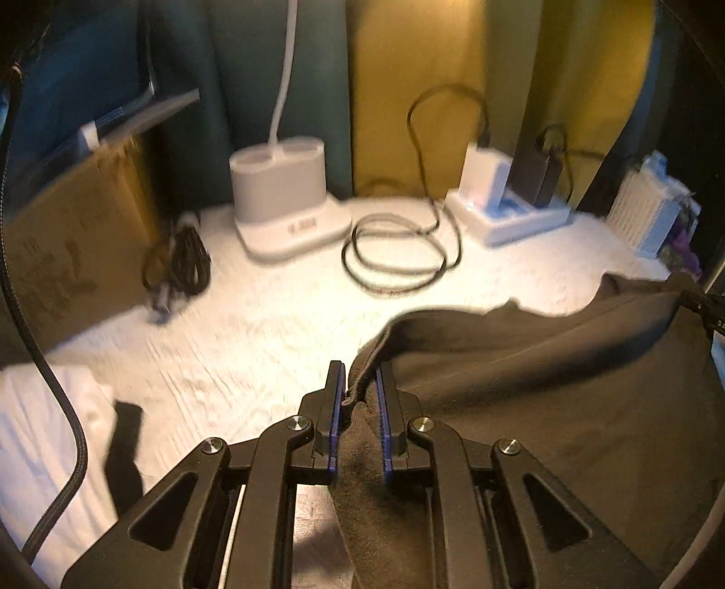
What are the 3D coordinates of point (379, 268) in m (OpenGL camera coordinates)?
(0.016, 0.026, -0.226)

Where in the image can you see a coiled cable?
[399,254]

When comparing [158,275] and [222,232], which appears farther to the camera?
[222,232]

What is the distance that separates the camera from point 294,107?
20.3cm

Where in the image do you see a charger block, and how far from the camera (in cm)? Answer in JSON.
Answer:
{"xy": [494, 204], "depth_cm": 25.2}

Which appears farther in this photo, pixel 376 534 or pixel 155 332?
pixel 155 332

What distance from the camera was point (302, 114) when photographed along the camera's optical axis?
212mm

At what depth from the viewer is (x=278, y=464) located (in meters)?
0.06

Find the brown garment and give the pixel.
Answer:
(544, 376)

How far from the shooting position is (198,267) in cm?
20.6

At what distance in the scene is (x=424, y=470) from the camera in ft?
0.21

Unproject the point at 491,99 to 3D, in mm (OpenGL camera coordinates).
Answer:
(134, 204, -205)

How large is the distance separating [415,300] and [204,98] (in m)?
0.25

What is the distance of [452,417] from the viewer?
0.389 ft

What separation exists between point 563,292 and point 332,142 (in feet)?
0.89

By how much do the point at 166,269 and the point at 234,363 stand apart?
98mm

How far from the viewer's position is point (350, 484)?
0.305 feet

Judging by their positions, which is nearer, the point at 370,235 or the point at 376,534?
the point at 376,534

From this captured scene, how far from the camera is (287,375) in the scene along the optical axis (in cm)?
16.2

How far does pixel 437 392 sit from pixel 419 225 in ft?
0.63

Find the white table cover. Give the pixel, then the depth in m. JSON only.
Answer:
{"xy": [254, 335], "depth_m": 0.179}
